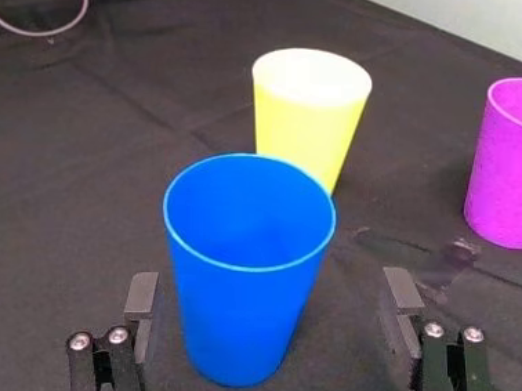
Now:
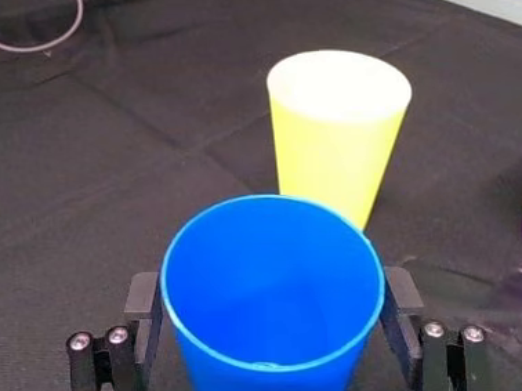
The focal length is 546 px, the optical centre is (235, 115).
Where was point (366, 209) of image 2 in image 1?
[329, 184]
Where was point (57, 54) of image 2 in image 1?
[60, 42]
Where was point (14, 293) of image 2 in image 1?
[23, 238]
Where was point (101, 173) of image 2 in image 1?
[99, 146]
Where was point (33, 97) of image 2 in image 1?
[38, 78]
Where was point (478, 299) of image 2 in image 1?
[418, 263]
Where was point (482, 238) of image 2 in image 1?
[427, 216]
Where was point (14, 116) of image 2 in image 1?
[20, 94]
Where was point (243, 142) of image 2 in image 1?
[226, 128]
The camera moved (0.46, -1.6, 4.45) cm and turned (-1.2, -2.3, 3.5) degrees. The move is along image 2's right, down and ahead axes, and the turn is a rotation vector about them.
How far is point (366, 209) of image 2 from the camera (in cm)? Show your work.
Same point in image 1: (329, 184)
Lens distortion: small
Without the rotation = (329, 184) rotated by (1.2, 2.3, -3.5) degrees = (355, 166)
Parallax in y = 166 - 209 = -43 px
Pixels from centre = 166 - 115 = 51 px
Depth = (focal length · move down - pixels from centre · move ahead) / parallax = (546 · (-1.6) - 51 · 4.45) / (-43) = (-873.6 - 226.95) / (-43) = -1100.55 / (-43) = 25.6 cm
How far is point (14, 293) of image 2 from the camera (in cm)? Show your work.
Same point in image 1: (23, 238)
Lens distortion: small
Without the rotation = (23, 238) rotated by (1.2, 2.3, -3.5) degrees = (56, 236)
Parallax in y = 236 - 293 = -57 px
Pixels from centre = 236 - 115 = 121 px
Depth = (focal length · move down - pixels from centre · move ahead) / parallax = (546 · (-1.6) - 121 · 4.45) / (-57) = (-873.6 - 538.45) / (-57) = -1412.05 / (-57) = 24.8 cm
